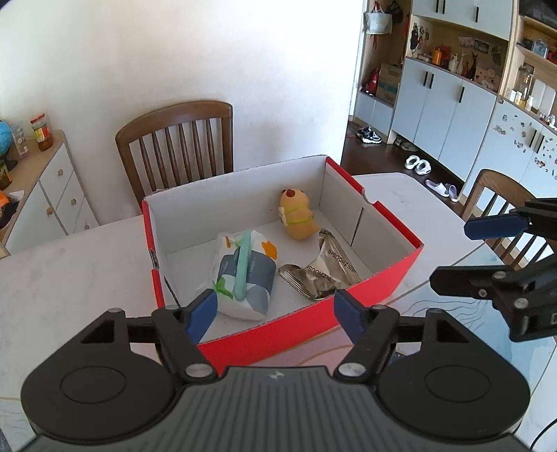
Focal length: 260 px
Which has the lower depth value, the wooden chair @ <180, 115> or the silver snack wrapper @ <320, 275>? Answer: The nearer one is the silver snack wrapper.
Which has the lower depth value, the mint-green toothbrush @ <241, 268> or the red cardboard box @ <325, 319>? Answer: The nearer one is the red cardboard box.
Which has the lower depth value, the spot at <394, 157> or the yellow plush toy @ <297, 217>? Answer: The nearer one is the yellow plush toy @ <297, 217>.
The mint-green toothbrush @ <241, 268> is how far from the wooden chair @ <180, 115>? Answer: roughly 77.4 centimeters
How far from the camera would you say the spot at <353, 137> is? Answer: 253.6 centimeters.
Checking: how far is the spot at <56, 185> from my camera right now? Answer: Roughly 64.2 centimeters from the viewpoint.
